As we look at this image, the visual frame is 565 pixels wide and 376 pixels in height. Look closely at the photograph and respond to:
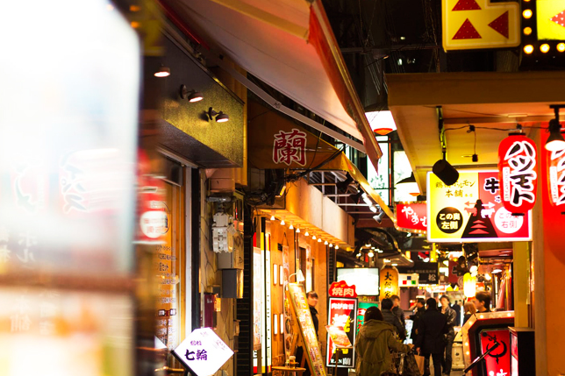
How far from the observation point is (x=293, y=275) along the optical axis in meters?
17.7

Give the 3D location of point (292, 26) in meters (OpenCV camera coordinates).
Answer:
(0.06, -0.91, 4.38)

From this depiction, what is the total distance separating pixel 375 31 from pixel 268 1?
1073 cm

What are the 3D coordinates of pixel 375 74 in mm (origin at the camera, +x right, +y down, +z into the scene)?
(2348, -2841, 19404)

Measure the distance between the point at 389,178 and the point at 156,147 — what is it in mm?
21532

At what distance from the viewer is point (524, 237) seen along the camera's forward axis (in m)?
9.16

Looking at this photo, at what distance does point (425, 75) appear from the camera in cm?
689

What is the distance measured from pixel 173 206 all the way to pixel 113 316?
6848 millimetres

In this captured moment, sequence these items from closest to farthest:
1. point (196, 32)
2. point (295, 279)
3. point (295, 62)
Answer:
point (295, 62), point (196, 32), point (295, 279)

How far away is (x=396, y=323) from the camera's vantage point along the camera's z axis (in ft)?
54.7

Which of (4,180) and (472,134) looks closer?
(4,180)

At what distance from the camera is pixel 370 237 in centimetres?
2807

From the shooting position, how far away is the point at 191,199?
10.6m

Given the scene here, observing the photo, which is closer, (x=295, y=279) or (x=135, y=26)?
(x=135, y=26)

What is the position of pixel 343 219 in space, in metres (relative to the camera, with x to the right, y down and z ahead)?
(1.81, 0.94, 22.85)

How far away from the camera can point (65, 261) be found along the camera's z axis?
3411mm

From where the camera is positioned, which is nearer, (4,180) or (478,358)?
(4,180)

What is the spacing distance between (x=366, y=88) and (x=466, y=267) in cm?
1255

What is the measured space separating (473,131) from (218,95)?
3064 millimetres

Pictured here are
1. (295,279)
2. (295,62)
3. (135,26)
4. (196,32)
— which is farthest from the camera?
(295,279)

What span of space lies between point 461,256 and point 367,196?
16277mm

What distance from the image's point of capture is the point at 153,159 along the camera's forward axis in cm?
252

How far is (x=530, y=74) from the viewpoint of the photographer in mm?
6589
